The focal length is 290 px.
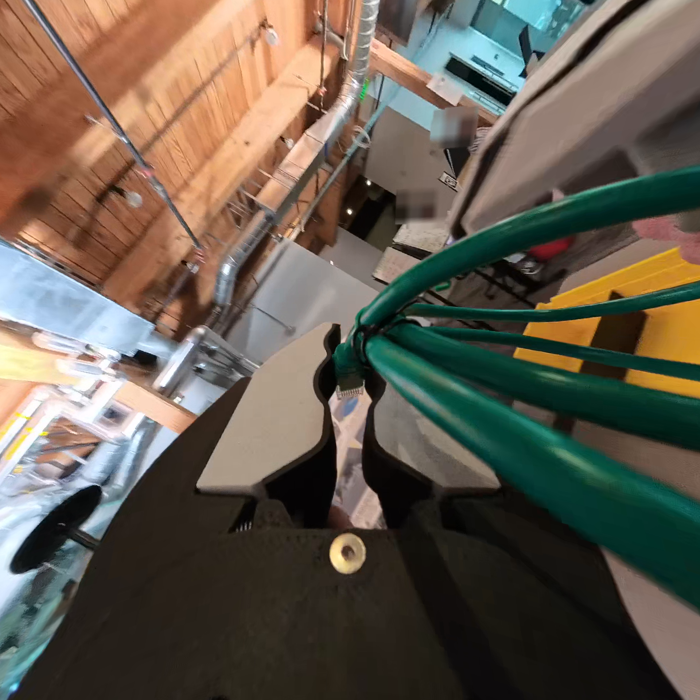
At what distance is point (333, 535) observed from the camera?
2.01 inches

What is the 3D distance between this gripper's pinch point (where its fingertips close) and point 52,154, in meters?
2.543

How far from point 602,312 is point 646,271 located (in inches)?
18.21

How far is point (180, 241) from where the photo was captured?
296.4cm

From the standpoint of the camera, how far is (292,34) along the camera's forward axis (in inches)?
131.55

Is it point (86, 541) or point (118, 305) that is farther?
point (118, 305)

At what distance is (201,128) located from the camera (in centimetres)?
288.4

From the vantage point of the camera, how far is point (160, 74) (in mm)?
1910

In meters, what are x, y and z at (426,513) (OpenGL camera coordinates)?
(0.015, -0.032, -0.057)

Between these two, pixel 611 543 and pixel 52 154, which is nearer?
pixel 611 543

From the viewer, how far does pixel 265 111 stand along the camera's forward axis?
3.370 metres

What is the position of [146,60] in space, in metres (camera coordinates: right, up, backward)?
(-1.293, 1.837, -1.865)

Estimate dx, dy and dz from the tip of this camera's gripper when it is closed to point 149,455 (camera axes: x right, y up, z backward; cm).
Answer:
(-250.1, -132.8, -352.3)

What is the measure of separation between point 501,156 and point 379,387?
7.0 centimetres

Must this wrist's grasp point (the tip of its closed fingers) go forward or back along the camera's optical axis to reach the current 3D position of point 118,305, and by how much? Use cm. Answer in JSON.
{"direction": "forward", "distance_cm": 182.9}

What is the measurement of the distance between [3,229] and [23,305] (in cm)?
55.8

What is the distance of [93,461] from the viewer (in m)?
2.957

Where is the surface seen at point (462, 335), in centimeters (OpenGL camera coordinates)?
(4.7, 0.6, -12.4)

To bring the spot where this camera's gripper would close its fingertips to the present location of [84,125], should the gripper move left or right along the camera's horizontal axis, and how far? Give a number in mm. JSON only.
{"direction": "left", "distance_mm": 1568}

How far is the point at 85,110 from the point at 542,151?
8.915ft

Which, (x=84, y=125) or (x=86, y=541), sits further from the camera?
(x=84, y=125)

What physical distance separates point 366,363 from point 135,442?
4.041 metres

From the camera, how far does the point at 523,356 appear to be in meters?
0.580

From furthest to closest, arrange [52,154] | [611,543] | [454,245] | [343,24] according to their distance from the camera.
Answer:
[343,24] → [52,154] → [454,245] → [611,543]

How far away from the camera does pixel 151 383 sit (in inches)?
115.11

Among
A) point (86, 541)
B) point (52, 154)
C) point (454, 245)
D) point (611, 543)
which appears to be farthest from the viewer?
point (52, 154)

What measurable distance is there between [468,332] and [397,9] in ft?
17.085
